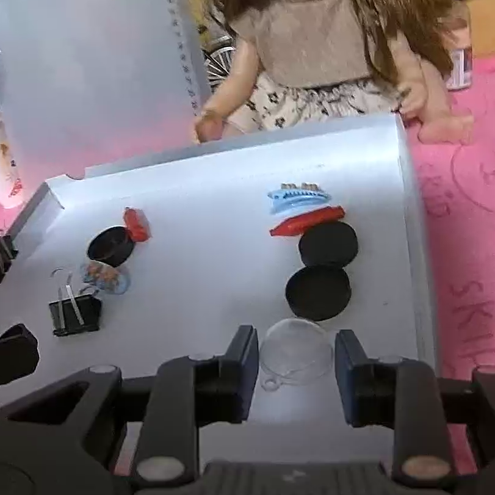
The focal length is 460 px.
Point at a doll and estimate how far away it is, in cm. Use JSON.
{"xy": [332, 3], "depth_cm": 29.8}
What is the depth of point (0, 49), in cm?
35.2
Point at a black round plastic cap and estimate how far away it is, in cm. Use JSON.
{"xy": [318, 293], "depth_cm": 23.1}
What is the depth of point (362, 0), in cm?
29.5
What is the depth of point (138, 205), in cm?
33.4
